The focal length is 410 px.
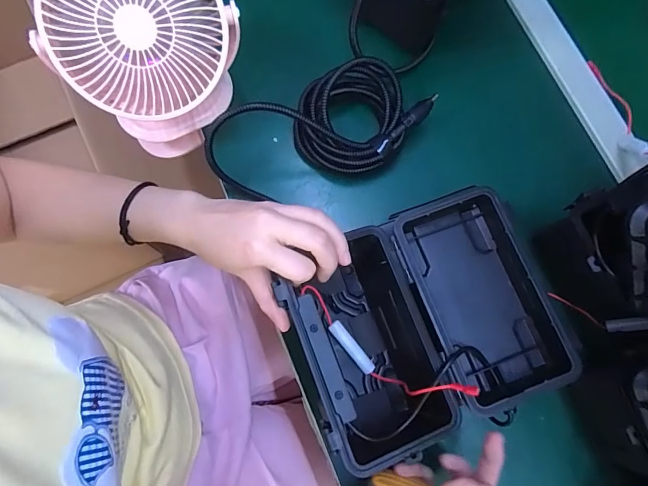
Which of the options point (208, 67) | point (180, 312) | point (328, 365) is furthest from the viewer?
point (180, 312)

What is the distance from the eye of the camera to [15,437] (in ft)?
0.652

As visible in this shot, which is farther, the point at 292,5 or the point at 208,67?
the point at 292,5

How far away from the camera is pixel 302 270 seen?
0.311 metres

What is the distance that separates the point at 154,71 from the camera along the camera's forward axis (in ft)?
1.184

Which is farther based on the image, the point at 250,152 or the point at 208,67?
the point at 250,152

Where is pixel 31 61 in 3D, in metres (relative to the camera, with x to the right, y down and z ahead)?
(-0.682, -0.423, 0.935)

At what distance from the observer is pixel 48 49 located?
33.9 cm

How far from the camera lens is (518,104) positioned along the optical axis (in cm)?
50.0

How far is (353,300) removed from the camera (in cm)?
40.4

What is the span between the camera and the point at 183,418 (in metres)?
0.419

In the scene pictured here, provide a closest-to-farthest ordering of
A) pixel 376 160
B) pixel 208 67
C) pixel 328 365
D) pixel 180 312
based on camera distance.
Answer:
pixel 328 365 → pixel 208 67 → pixel 376 160 → pixel 180 312

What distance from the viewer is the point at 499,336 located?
0.365 meters

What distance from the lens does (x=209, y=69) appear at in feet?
1.215

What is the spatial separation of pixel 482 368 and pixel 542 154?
1.027 feet

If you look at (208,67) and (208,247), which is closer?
(208,247)

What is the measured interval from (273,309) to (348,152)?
180mm

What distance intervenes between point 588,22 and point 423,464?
36.26 inches

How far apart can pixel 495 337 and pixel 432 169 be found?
25.5 cm

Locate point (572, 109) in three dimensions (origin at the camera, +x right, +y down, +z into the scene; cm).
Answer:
(28.7, -15.4, 47.3)

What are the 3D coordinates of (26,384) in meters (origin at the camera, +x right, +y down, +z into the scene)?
(-0.158, 0.076, 0.213)

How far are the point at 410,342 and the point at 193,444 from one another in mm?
258

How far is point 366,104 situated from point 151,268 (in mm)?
379
